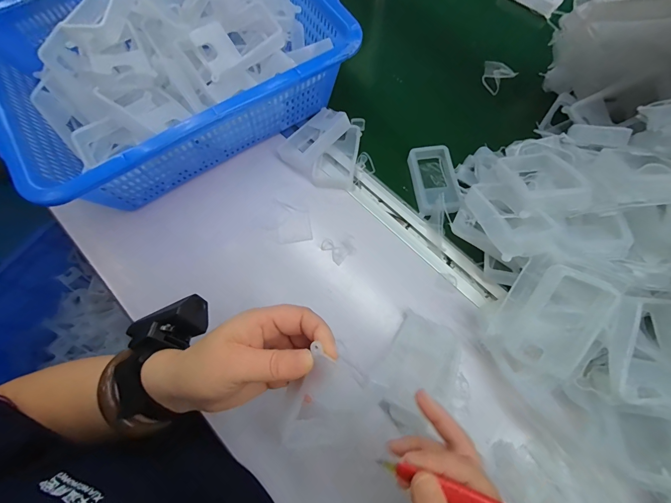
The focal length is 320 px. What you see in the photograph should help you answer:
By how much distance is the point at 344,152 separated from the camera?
0.449 metres

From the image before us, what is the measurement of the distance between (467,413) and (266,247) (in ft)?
0.967

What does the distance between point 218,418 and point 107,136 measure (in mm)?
343

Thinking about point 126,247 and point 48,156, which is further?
point 126,247

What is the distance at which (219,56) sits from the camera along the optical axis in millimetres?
349

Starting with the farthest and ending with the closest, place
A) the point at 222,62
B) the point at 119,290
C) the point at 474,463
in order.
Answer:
the point at 119,290 > the point at 222,62 > the point at 474,463

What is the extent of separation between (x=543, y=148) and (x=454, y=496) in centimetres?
34.9

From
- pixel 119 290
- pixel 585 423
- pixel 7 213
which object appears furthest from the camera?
pixel 7 213

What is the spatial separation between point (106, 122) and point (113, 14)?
115 mm

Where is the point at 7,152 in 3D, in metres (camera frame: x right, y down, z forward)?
(-0.322, -0.097, 0.312)

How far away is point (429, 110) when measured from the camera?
1036 mm

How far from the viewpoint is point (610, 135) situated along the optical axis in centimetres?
33.8

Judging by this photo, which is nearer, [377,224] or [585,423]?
[585,423]

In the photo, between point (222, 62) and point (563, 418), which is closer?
point (563, 418)

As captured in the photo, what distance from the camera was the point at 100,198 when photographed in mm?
350

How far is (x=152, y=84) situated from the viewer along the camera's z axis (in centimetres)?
34.8

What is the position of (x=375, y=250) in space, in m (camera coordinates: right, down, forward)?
(0.049, -0.002, 0.391)

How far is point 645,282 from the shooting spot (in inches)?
11.14

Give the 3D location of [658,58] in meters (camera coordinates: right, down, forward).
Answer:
(0.392, -0.235, 0.386)

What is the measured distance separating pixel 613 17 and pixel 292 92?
0.397 metres

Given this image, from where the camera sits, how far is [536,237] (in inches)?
11.15

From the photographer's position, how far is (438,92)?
990mm

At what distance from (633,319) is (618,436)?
0.103 meters
